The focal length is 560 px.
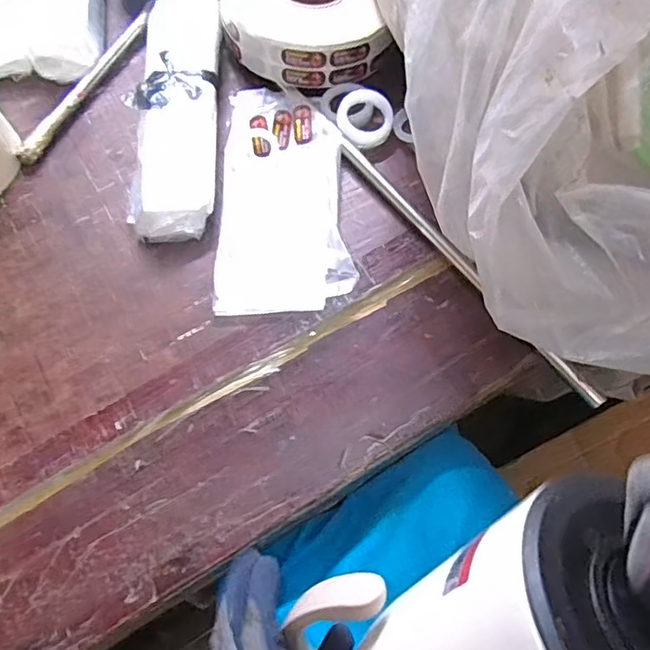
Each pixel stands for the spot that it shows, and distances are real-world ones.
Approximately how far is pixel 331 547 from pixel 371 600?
0.550 ft

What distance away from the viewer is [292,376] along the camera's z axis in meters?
0.497

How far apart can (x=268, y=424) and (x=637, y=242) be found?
1.003 ft

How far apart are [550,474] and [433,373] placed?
284 mm

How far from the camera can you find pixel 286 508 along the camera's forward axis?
45.0 centimetres

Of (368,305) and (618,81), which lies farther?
(368,305)

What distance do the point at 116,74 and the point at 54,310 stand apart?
0.311m

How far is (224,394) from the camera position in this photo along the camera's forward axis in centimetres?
49.0

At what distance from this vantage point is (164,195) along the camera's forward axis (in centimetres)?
54.8

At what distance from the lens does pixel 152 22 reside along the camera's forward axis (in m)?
0.657

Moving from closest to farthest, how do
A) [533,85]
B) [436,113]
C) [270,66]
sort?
[533,85], [436,113], [270,66]

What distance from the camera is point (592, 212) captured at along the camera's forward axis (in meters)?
0.351

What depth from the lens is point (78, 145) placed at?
62.2cm

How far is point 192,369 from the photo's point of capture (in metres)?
0.500

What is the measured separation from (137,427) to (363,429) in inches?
7.59

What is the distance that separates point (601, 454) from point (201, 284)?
491 millimetres

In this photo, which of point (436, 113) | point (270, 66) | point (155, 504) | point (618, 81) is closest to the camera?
point (618, 81)

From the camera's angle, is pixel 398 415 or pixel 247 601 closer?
pixel 247 601

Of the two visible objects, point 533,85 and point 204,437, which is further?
point 204,437

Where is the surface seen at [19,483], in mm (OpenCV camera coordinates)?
(-252, 131, 464)

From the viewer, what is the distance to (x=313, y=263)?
539 millimetres

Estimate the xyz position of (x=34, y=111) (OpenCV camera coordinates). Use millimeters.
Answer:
(-332, -243, 650)

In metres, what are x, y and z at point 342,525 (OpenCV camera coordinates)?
(0.015, 0.177, 0.492)
